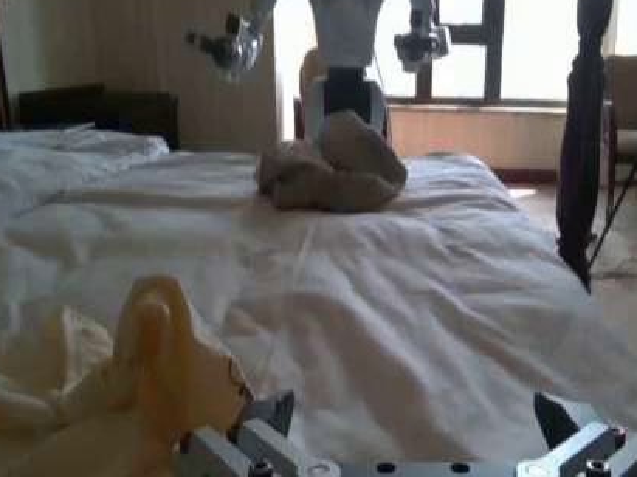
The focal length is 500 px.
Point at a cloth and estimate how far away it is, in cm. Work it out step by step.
Location: (298, 168)
Opposite edges: (276, 206), (386, 143)
Apparent span = √((386 − 276)² + (206 − 143)²) = 127 px
Real span ≈ 28.8 cm
Distance = focal length × real span ÷ apparent span = 500 × 28.8 ÷ 127 = 113.4 cm
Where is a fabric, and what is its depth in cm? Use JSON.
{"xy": [416, 319], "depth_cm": 60.5}
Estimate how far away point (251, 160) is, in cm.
152.5
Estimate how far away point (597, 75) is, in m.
1.15
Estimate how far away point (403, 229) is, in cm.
89.0
